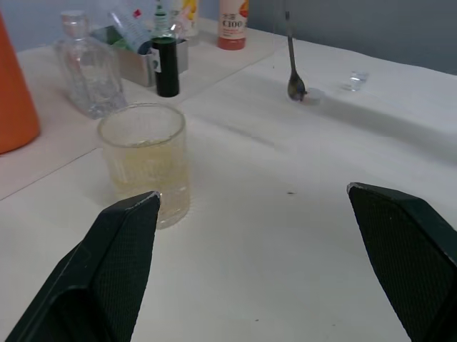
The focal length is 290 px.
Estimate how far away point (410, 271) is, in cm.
6.9
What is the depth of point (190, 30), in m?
0.604
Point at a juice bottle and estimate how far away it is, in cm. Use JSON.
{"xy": [233, 12], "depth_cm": 58.6}
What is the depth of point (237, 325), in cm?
19.9
